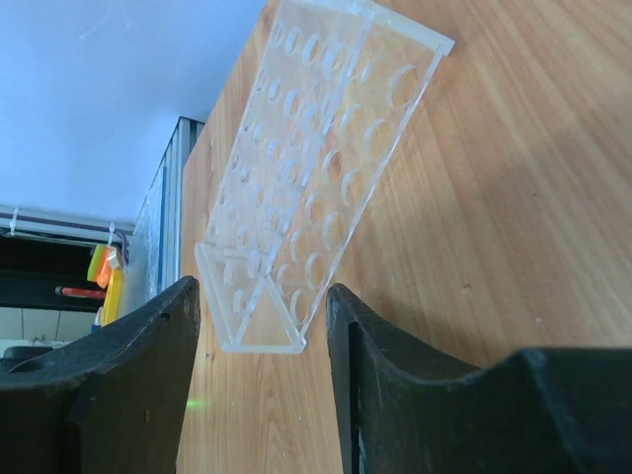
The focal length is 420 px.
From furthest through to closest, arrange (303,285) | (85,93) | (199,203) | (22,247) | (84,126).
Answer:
1. (22,247)
2. (84,126)
3. (85,93)
4. (199,203)
5. (303,285)

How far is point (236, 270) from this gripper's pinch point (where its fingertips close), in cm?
3.5

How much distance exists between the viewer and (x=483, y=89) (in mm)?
121

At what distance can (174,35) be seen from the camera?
15.19 inches

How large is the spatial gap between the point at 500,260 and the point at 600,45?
0.169 ft

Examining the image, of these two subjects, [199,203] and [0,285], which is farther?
[0,285]

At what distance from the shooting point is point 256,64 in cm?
28.7

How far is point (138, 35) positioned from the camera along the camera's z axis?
14.98 inches

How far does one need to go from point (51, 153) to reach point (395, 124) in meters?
0.512

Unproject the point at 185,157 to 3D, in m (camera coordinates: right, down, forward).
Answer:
(-0.146, -0.088, 0.460)

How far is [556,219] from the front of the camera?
0.100 metres

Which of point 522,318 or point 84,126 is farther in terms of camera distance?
point 84,126

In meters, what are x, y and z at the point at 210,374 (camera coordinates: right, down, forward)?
(-0.070, 0.091, 0.276)

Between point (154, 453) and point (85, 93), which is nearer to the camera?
point (154, 453)

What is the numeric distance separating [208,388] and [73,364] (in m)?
0.226

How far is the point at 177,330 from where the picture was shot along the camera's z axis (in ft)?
0.362

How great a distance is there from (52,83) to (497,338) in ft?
1.566

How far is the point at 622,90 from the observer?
9.2cm

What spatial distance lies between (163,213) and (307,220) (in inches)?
13.03

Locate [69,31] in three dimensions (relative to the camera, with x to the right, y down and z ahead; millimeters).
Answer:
(-226, -189, 366)

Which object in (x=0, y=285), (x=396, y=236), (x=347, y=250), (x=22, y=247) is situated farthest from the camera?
(x=22, y=247)

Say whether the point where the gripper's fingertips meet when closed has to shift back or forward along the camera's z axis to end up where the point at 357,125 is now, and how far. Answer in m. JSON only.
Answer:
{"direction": "forward", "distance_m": 0.024}

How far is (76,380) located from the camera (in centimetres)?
5.7

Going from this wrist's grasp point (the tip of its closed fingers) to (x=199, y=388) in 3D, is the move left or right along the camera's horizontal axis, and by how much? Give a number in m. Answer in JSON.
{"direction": "left", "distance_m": 0.063}

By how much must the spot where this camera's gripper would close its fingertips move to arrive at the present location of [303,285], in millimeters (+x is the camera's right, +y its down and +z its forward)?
(13, 5, 41)

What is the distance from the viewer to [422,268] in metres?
0.132
